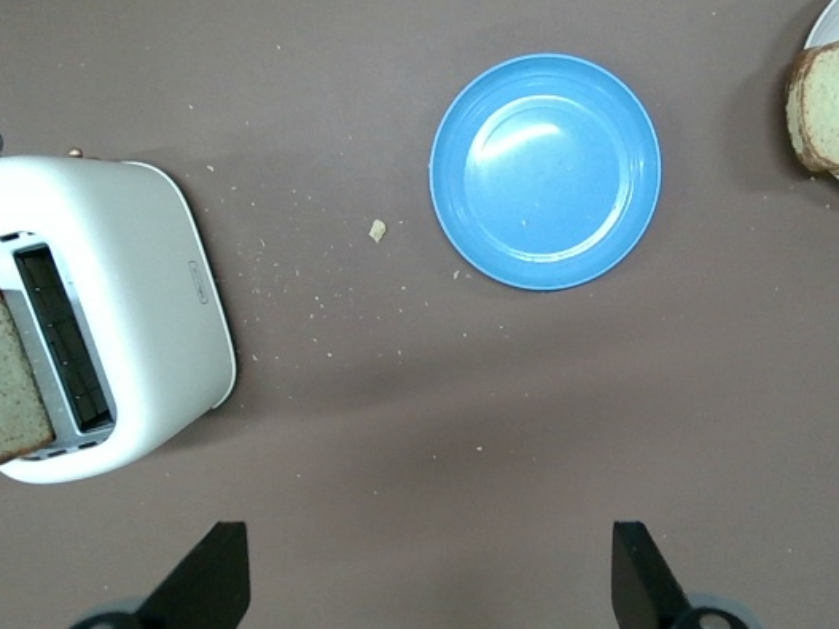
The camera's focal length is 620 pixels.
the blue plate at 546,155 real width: 20 cm
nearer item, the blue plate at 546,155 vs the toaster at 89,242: the toaster
